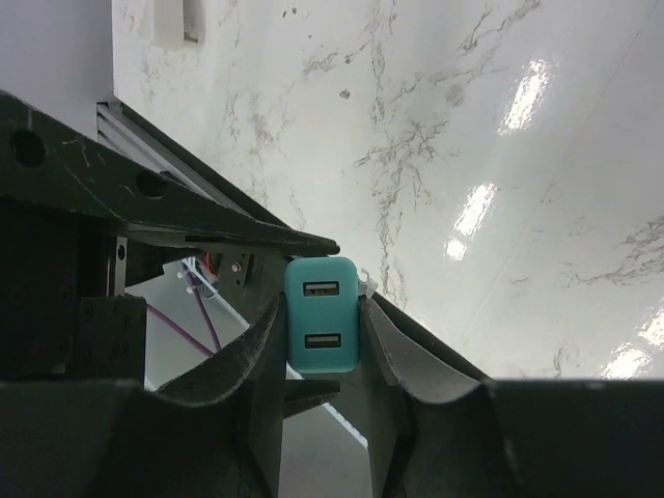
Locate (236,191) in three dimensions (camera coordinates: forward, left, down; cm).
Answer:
(45.6, 10.6, -6.6)

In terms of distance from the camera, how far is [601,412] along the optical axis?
0.03 meters

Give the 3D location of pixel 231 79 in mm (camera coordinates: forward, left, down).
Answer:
(407, 99, -172)

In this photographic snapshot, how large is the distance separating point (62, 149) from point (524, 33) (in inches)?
9.50

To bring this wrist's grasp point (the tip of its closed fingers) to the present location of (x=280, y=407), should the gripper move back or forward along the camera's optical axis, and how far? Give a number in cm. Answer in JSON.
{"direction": "back", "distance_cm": 4.5}

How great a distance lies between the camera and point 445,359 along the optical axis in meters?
0.32

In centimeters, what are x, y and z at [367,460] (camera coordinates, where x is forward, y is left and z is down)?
(41.1, -3.8, 21.4)

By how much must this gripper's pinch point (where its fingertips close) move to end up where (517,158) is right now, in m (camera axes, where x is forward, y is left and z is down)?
(0.099, -0.117, -0.077)

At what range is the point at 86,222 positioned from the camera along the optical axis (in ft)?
0.34

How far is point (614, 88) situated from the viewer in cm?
20.8

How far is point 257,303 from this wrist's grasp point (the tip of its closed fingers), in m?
0.33

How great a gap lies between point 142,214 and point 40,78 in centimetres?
62.4

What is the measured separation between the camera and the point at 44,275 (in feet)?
0.35

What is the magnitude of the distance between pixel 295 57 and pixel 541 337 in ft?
0.95

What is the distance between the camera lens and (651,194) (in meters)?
0.21

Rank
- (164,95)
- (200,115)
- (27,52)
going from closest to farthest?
(200,115), (164,95), (27,52)

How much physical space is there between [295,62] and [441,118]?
147 mm

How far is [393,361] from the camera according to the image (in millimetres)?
87

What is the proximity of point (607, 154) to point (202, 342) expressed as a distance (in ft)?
1.72

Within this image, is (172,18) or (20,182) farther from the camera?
(172,18)

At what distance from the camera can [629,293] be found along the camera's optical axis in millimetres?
226

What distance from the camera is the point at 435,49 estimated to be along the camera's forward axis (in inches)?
10.43

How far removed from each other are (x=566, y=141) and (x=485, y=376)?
17.3cm

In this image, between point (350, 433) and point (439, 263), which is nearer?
point (439, 263)

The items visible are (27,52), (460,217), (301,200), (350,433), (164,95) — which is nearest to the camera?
(460,217)

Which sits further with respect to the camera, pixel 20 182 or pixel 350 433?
pixel 350 433

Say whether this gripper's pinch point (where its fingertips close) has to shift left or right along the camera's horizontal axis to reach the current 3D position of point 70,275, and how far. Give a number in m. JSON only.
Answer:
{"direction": "left", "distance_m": 0.074}
